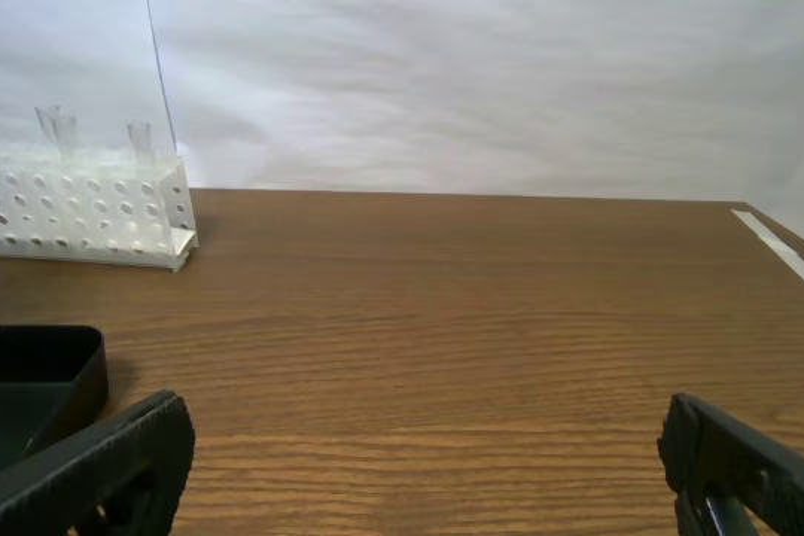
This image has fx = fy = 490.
Which image half, left or right, should the arm drop a lid in so it is on the other side from the part of the tray near (24,371)?
Answer: right
Would the centre of the photo get closer to the tray near (24,371) if the tray near (24,371) were nudged slightly rightward?
Answer: yes
